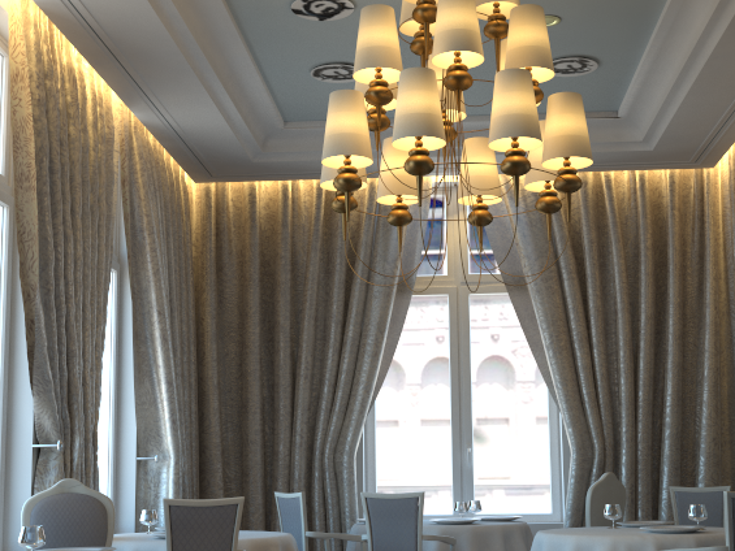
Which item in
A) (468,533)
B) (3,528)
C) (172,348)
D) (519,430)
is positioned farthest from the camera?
(519,430)

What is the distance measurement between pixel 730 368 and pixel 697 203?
1591mm

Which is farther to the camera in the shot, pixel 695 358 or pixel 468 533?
pixel 695 358

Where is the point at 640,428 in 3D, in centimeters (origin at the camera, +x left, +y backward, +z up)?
(-249, -1044, -139)

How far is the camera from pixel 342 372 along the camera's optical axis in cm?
1071

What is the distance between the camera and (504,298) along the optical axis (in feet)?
58.1

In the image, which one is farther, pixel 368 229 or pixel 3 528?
pixel 368 229

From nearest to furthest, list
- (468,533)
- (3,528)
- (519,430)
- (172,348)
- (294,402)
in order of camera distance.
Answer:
1. (3,528)
2. (468,533)
3. (172,348)
4. (294,402)
5. (519,430)

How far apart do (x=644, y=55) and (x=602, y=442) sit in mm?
3633

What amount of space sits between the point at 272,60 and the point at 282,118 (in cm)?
142

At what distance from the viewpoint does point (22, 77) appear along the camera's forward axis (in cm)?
701

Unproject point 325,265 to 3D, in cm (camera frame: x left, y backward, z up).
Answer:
(40, -1114, 9)

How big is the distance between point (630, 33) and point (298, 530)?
178 inches

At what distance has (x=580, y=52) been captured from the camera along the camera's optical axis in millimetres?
8605

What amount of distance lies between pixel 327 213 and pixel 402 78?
5.80 m

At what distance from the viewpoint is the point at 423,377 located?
1760 cm

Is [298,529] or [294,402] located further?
[294,402]

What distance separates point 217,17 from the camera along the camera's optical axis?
7.77 meters

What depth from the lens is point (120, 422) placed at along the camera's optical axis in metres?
9.72

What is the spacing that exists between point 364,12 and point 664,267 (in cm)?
593

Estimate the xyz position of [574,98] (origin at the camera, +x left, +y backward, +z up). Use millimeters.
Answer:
(-1042, -5820, 893)

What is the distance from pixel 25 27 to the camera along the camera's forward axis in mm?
7287

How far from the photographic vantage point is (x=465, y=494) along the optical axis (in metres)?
11.0
